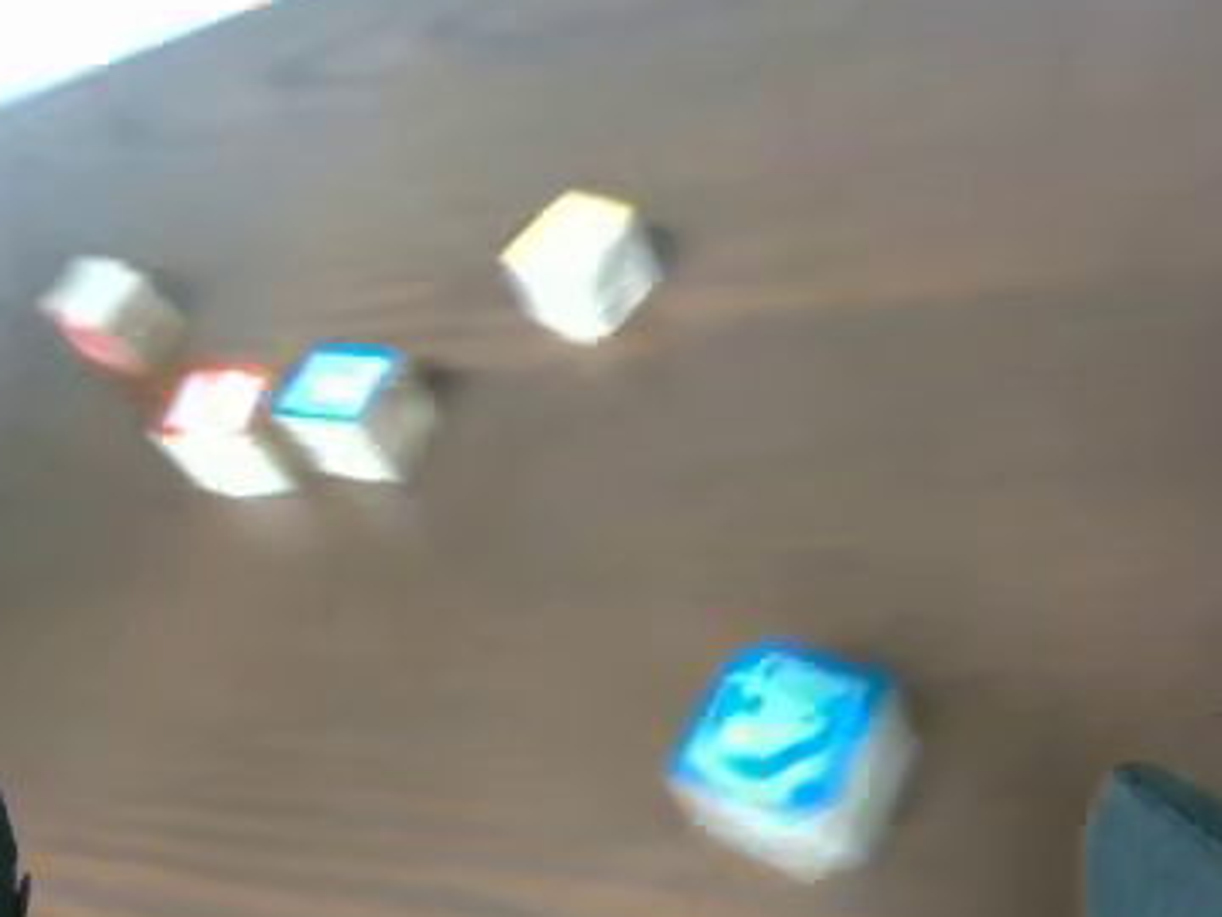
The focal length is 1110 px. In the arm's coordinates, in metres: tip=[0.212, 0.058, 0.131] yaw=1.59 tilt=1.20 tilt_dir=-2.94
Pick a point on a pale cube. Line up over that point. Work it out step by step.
Pale cube: at (110, 307)
Going straight down, the gripper lands: below the picture
Error right in the picture ~ -0.229 m
Error up in the picture ~ 0.290 m
Picture right, in the arm's axes = (cos(yaw), sin(yaw)) = (cos(1.59), sin(1.59)) = (-0.019, 1.000)
Picture up, in the arm's axes = (-sin(yaw), cos(yaw)) = (-1.000, -0.019)
Move = error right * picture right + error up * picture up = -0.229 * (-0.019, 1.000) + 0.290 * (-1.000, -0.019) = (-0.286, -0.235) m
New position = tip + move = (0.212, 0.058) + (-0.286, -0.235) = (-0.074, -0.177) m
Length of the move = sqrt((-0.286)**2 + (-0.235)**2) = 0.370 m
Lined up before moving (within 0.02 m)? 0.370 >= 0.02, so no
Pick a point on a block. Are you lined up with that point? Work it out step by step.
Block: at (358, 409)
Going straight down, the gripper lands: below the picture
Error right in the picture ~ -0.107 m
Error up in the picture ~ 0.192 m
Picture right, in the arm's axes = (cos(yaw), sin(yaw)) = (cos(1.59), sin(1.59)) = (-0.019, 1.000)
Picture up, in the arm's axes = (-sin(yaw), cos(yaw)) = (-1.000, -0.019)
Move = error right * picture right + error up * picture up = -0.107 * (-0.019, 1.000) + 0.192 * (-1.000, -0.019) = (-0.190, -0.111) m
New position = tip + move = (0.212, 0.058) + (-0.190, -0.111) = (0.022, -0.053) m
Length of the move = sqrt((-0.190)**2 + (-0.111)**2) = 0.220 m
Lined up (within 0.02 m)? 0.220 >= 0.02, so no
